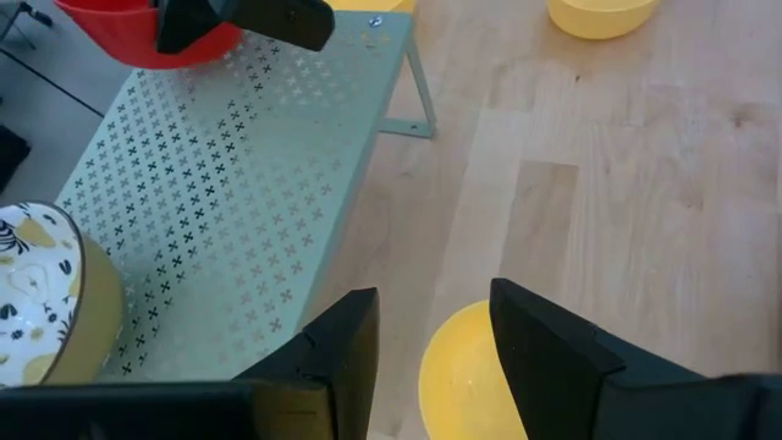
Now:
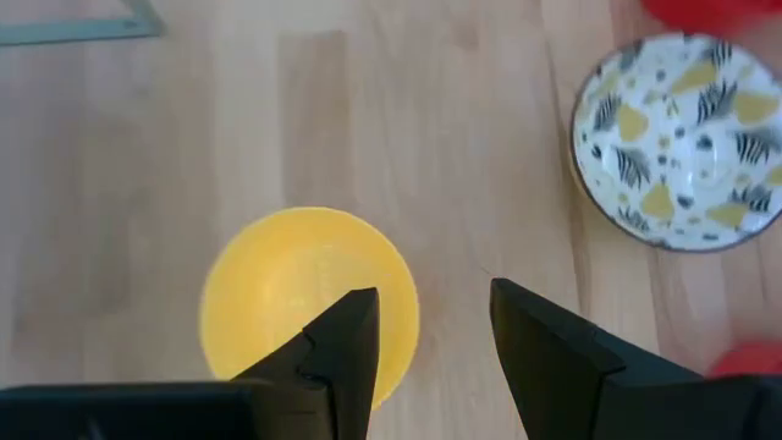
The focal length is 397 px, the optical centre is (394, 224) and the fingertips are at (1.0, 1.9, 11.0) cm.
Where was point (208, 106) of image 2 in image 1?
[453, 199]
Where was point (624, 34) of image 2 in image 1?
out of view
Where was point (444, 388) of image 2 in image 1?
out of view
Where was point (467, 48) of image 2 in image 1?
[689, 206]
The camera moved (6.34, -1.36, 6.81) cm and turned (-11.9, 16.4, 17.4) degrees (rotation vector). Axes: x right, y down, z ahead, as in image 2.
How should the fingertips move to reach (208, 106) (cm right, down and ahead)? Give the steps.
Match in image 1: (453, 199)
Lens distortion: small
Corrected for the turn = (453, 199) rotated by (11.9, -16.4, -17.4) degrees = (316, 115)
Disparity in x = 316 − 208 = 108 px
Pixels from centre = 316 − 394 = -78 px
Depth = (focal length × move right − pixels from centre × move ahead) / disparity = (397 × 6.34 − (-78) × 6.81) / 108 = (2516.98 − (-531.18)) / 108 = 3048.16 / 108 = 28.2 cm
Right of the camera = (x − centre x) × depth / focal length = (208 − 394) × 28.2 / 397 = -13.2 cm
Down from the camera = (y − centre y) × depth / focal length = (106 − 224) × 28.2 / 397 = -8.4 cm
Offset = (right, down, depth) − fingertips = (-13.2, -8.4, 28.2) − (1.0, 1.9, 11.0) = (-14.2, -10.3, 17.2) cm
Would closing now pinch that exact spot? no
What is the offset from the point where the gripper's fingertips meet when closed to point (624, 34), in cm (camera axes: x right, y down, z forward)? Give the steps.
Match in image 1: out of view, so can't triangulate
Depth ≈ 27.1 cm
Right of the camera ≈ 16.0 cm
Down from the camera ≈ -13.1 cm
Offset = (right, down, depth) − fingertips = (16.0, -13.1, 27.1) − (1.0, 1.9, 11.0) = (15.0, -15.0, 16.1) cm
Would closing now pinch that exact spot? no
